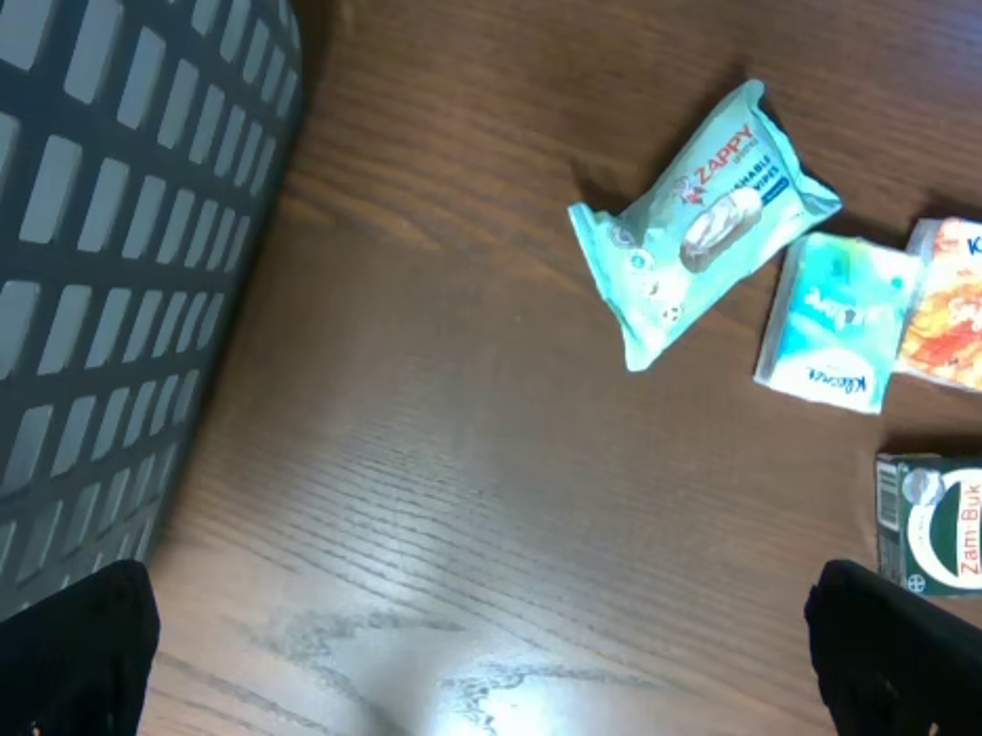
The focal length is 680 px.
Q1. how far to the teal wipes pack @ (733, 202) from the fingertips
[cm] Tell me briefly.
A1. Approximately 25.2 centimeters.

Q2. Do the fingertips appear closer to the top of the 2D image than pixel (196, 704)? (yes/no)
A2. Yes.

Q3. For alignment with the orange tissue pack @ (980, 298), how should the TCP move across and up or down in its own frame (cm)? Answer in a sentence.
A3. The gripper should go 22.3 centimeters right and 3.4 centimeters down.

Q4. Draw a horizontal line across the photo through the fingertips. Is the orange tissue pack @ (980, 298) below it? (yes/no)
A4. No.

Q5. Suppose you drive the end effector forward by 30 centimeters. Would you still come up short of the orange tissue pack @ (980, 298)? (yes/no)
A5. No

